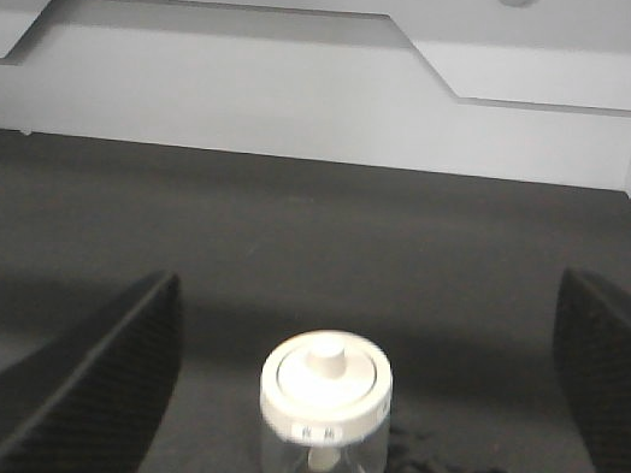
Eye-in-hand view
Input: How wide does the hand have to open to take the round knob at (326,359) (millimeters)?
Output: about 23 millimeters
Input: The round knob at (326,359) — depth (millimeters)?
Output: about 360 millimeters
